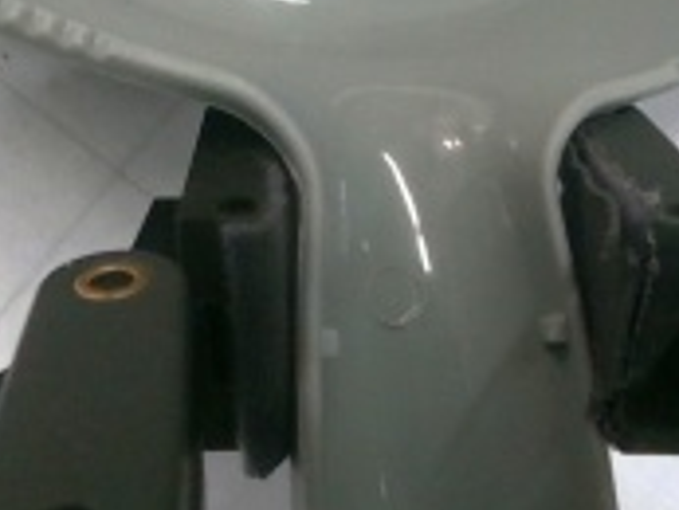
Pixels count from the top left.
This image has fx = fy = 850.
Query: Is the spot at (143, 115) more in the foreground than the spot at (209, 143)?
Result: no
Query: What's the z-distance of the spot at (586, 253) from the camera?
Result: The depth is 8.6 cm.
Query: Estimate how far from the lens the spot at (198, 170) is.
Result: 8.4 cm from the camera.
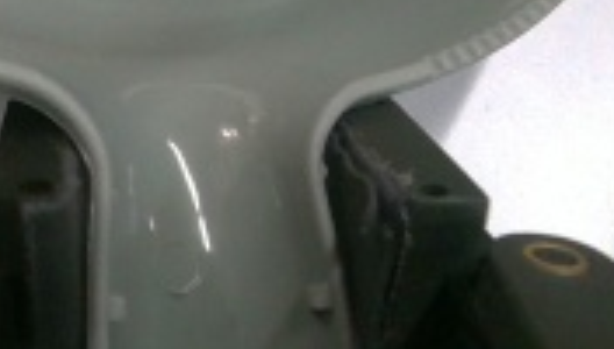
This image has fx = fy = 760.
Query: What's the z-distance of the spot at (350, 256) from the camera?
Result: The depth is 8.8 cm.
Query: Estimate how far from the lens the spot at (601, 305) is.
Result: 7.7 cm from the camera.
